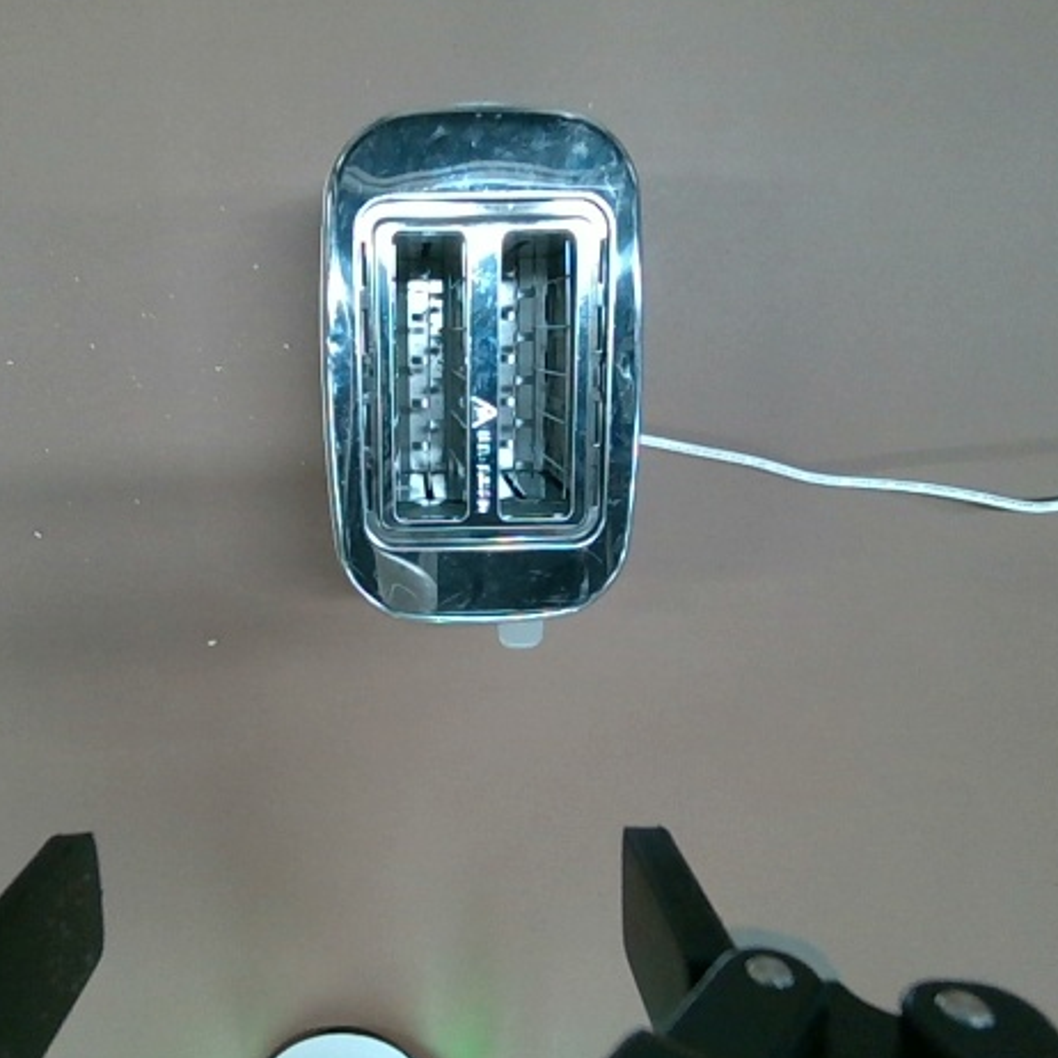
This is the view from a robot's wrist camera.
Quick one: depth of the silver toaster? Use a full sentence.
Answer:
By my estimate, the silver toaster is 419 mm from the camera.
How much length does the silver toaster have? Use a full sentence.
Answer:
Lengthwise, the silver toaster comes in at around 245 mm.
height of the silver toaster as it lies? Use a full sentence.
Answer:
The silver toaster rises 180 mm from the table.
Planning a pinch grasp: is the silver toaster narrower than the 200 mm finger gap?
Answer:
yes
